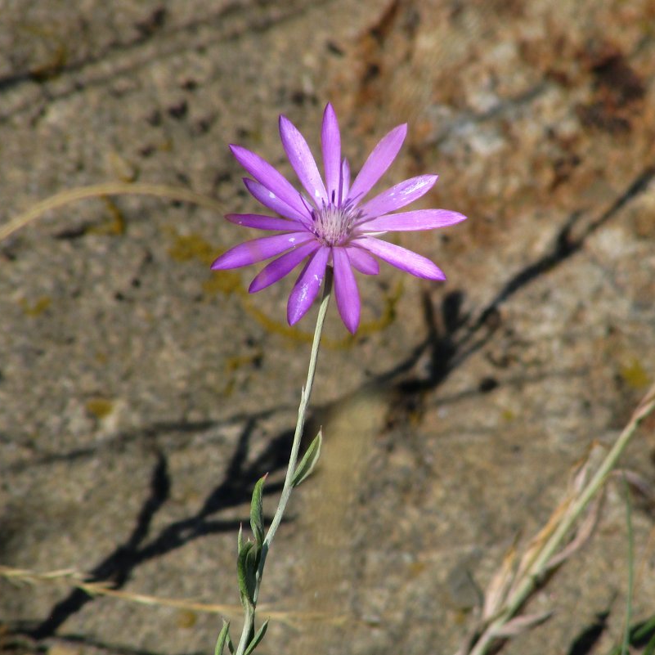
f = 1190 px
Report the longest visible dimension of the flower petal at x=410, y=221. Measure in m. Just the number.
0.019
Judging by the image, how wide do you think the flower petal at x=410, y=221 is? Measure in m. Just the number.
0.003
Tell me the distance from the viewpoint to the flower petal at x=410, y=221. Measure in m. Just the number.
0.206
